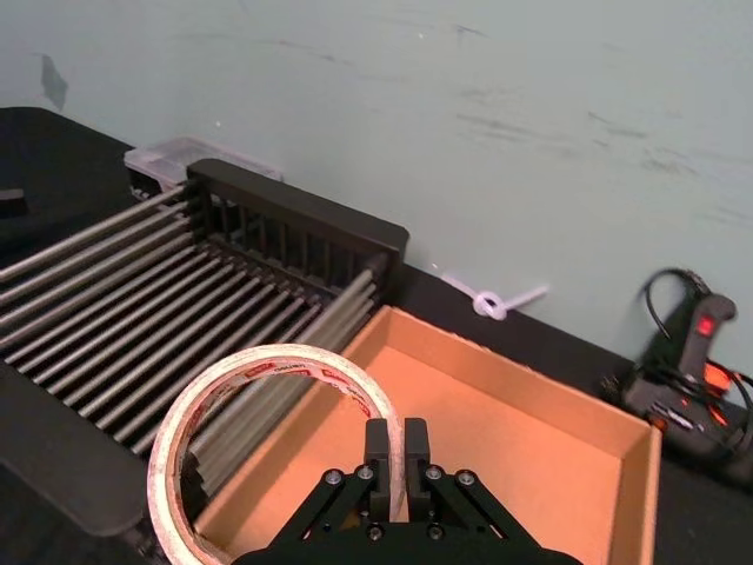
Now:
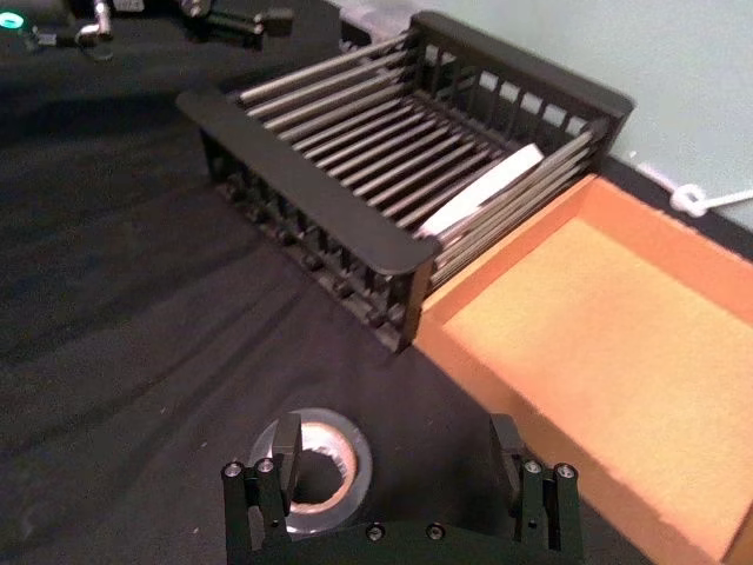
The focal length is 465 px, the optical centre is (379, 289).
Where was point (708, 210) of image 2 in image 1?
[508, 311]
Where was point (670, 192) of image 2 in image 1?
[471, 298]
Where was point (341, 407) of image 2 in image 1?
out of view
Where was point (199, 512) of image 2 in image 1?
out of view
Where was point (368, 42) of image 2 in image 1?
[157, 190]
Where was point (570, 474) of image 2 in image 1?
on the gripper
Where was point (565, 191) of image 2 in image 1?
[361, 330]
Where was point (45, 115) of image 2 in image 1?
out of view
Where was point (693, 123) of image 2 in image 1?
[474, 235]
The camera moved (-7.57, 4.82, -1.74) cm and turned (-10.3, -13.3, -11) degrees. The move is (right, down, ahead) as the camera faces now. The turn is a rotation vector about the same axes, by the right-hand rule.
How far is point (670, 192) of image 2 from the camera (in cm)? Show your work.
Match in image 1: (471, 298)
Lens distortion: small
Without the rotation = (471, 298) rotated by (10.3, 13.3, 11) degrees = (597, 241)
Shift in x = 597 - 670 = -73 px
Pixels from centre = 597 - 379 = 218 px
Depth = (focal length × move right - pixels from centre × move ahead) / shift = (465 × (-7.57) - 218 × (-1.74)) / (-73) = (-3520.05 - (-379.32)) / (-73) = -3140.73 / (-73) = 43.0 cm
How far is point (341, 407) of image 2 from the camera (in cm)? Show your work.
Match in image 1: out of view, so can't triangulate
Depth ≈ 26.9 cm
